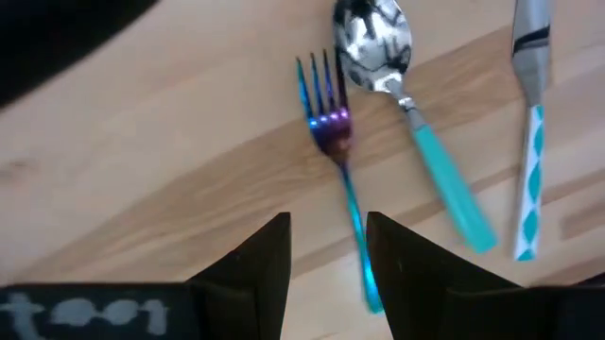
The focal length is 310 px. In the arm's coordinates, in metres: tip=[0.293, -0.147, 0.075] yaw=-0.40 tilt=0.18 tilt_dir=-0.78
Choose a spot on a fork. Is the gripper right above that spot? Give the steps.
Fork: at (328, 121)
Going straight down, the gripper lands at: (296, 143)
Error right in the image: about 0.019 m
Error up in the image: about 0.014 m
Image right, in the arm's axes = (cos(yaw), sin(yaw)) = (cos(-0.40), sin(-0.40)) = (0.921, -0.389)
Image up, in the arm's axes = (-sin(yaw), cos(yaw)) = (0.389, 0.921)
Move = error right * image right + error up * image up = 0.019 * (0.921, -0.389) + 0.014 * (0.389, 0.921) = (0.023, 0.006) m
New position = tip + move = (0.293, -0.147) + (0.023, 0.006) = (0.316, -0.141) m
Length of the move = sqrt(0.023^2 + 0.006^2) = 0.024 m
Lined up (within 0.02 m)? 0.024 >= 0.02, so no
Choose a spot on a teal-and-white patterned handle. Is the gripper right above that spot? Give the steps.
Teal-and-white patterned handle: at (530, 201)
Going straight down, the gripper lands at: (296, 143)
Error right in the image: about 0.170 m
Error up in the image: about -0.048 m
Image right, in the arm's axes = (cos(yaw), sin(yaw)) = (cos(-0.40), sin(-0.40)) = (0.921, -0.389)
Image up, in the arm's axes = (-sin(yaw), cos(yaw)) = (0.389, 0.921)
Move = error right * image right + error up * image up = 0.170 * (0.921, -0.389) + (-0.048) * (0.389, 0.921) = (0.138, -0.110) m
New position = tip + move = (0.293, -0.147) + (0.138, -0.110) = (0.431, -0.257) m
Length of the move = sqrt(0.138^2 + (-0.110)^2) = 0.176 m
Lined up (within 0.02 m)? 0.176 >= 0.02, so no
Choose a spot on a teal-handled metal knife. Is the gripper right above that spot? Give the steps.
Teal-handled metal knife: at (530, 75)
Going straight down, the gripper lands at: (296, 143)
Error right in the image: about 0.145 m
Error up in the image: about 0.041 m
Image right, in the arm's axes = (cos(yaw), sin(yaw)) = (cos(-0.40), sin(-0.40)) = (0.921, -0.389)
Image up, in the arm's axes = (-sin(yaw), cos(yaw)) = (0.389, 0.921)
Move = error right * image right + error up * image up = 0.145 * (0.921, -0.389) + 0.041 * (0.389, 0.921) = (0.149, -0.019) m
New position = tip + move = (0.293, -0.147) + (0.149, -0.019) = (0.442, -0.166) m
Length of the move = sqrt(0.149^2 + (-0.019)^2) = 0.150 m
Lined up (within 0.02 m)? 0.150 >= 0.02, so no
